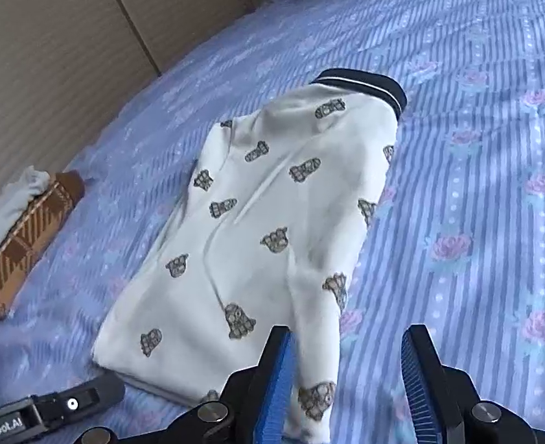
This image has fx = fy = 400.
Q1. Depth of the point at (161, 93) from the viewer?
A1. 31.6 inches

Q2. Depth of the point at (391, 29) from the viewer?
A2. 17.2 inches

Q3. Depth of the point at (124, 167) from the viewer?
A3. 21.0 inches

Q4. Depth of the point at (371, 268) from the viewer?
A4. 8.3 inches

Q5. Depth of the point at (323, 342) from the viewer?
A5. 7.3 inches

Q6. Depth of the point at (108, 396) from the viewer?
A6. 8.4 inches

